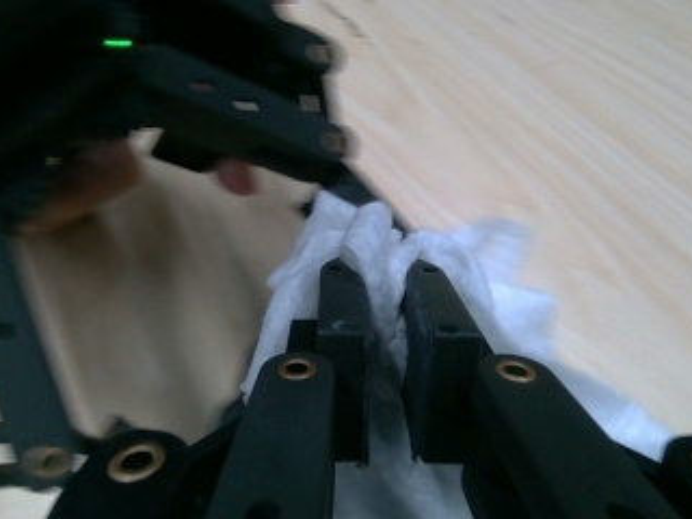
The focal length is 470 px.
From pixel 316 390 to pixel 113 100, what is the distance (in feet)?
0.235

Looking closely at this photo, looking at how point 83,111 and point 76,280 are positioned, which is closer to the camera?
point 83,111

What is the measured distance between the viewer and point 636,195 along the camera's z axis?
7.47 inches

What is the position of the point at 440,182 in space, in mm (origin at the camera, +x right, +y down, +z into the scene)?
(38, -31, 192)

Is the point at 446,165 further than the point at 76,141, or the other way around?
the point at 446,165

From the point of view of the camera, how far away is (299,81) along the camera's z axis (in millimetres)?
116

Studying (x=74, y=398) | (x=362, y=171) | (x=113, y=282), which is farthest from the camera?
(x=362, y=171)

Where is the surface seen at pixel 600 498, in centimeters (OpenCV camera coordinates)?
(2.4, 2.3, 4.6)

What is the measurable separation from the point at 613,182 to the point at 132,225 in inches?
7.52

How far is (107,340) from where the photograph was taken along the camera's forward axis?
0.148 meters

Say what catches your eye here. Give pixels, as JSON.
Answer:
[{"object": "crumpled white wipe", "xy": [476, 260]}]

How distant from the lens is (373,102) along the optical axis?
0.725ft

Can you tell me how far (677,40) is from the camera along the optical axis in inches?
10.11

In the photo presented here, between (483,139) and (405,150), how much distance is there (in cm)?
3.5

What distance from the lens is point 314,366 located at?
2.57 inches

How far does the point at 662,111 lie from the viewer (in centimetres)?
22.1

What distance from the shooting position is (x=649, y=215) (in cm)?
18.4
